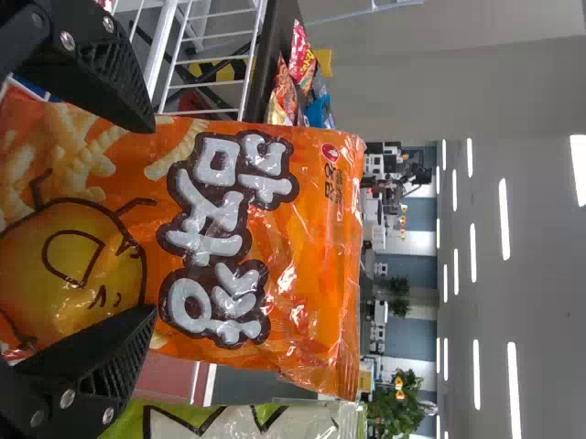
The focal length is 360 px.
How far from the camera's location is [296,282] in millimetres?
192

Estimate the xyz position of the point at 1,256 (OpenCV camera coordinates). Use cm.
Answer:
(-13.9, 1.8, 16.8)

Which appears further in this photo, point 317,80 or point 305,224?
point 317,80

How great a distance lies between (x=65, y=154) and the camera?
0.18 m

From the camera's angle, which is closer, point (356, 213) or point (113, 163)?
point (113, 163)

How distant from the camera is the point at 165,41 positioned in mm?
339

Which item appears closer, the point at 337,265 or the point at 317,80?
the point at 337,265

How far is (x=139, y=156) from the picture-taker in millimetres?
189

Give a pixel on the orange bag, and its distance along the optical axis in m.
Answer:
(229, 237), 0.186 m

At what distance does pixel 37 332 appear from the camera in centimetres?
17.3

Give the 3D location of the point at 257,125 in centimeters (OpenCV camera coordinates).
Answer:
(-2.4, -5.6, 21.9)

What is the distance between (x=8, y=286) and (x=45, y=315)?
0.069 feet

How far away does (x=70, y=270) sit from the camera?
0.556ft

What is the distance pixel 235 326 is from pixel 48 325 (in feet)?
0.29

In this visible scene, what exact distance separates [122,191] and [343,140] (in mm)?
141

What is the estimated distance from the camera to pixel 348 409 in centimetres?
20.3

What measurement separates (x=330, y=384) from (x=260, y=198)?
4.23 inches

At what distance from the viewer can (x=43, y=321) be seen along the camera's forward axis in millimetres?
170
